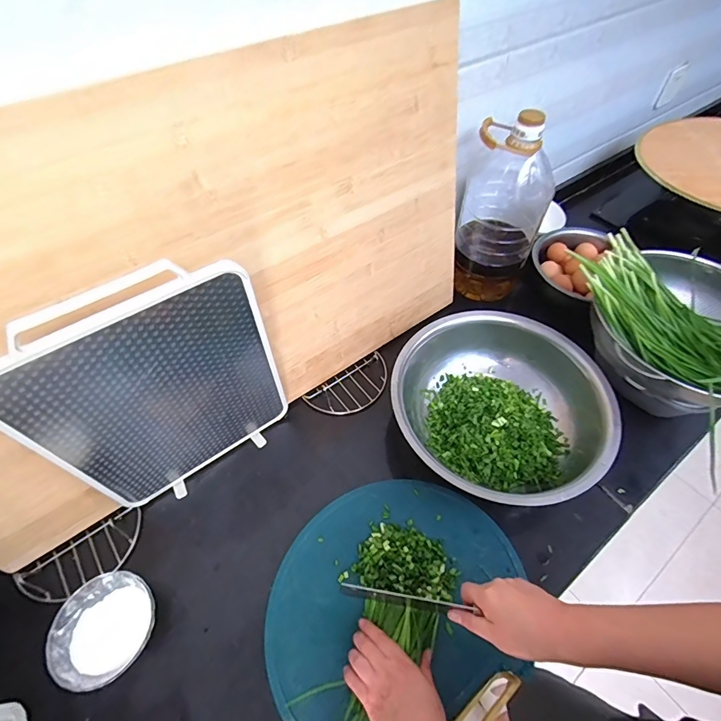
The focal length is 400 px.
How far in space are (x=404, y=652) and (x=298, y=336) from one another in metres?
0.458

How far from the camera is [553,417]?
0.712 metres

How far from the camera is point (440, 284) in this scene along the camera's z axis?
826mm

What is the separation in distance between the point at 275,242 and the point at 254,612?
51.7 centimetres

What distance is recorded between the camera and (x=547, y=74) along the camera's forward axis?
2.506 ft

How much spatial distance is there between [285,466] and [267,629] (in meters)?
0.233

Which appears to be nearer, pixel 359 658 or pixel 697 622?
pixel 697 622

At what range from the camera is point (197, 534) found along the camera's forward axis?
61.2 centimetres

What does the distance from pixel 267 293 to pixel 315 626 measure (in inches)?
18.16

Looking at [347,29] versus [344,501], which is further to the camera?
[344,501]

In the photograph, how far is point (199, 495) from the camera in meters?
0.646

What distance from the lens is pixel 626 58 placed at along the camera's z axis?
0.945 metres

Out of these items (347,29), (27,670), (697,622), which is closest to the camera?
(697,622)

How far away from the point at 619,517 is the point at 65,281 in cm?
81.4

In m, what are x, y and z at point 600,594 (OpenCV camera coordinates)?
(0.740, 0.721, 1.238)

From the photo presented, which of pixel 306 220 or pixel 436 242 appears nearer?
pixel 306 220

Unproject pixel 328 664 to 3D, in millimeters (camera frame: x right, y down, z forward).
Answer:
(-41, 390, 514)

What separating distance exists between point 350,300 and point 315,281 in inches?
3.48

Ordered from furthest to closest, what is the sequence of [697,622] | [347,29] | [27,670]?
[27,670], [347,29], [697,622]

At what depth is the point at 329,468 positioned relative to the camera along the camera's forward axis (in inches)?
26.92

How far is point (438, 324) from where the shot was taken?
0.724m

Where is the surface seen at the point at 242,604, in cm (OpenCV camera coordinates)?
(-16.8, 34.6, 56.7)

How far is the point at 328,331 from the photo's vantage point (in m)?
0.702
